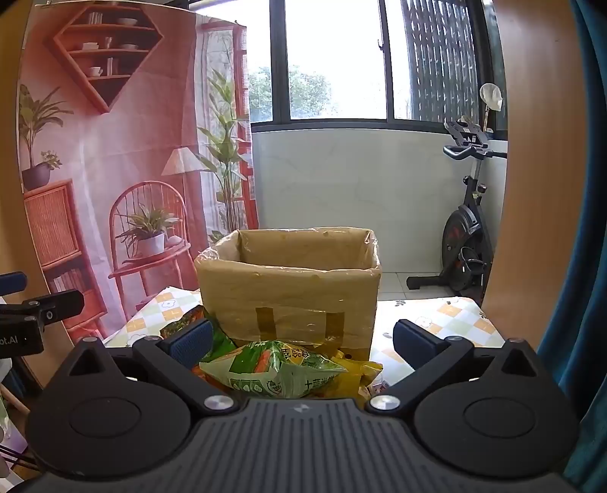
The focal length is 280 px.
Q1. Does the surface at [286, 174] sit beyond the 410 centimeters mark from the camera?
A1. no

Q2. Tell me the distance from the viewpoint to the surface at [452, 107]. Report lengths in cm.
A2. 160 centimeters

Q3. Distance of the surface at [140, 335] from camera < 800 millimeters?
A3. yes

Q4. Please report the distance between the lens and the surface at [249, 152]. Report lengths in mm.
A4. 1529 millimeters

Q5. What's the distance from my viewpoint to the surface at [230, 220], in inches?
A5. 59 inches

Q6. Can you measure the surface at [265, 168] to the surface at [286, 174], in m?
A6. 0.15 meters

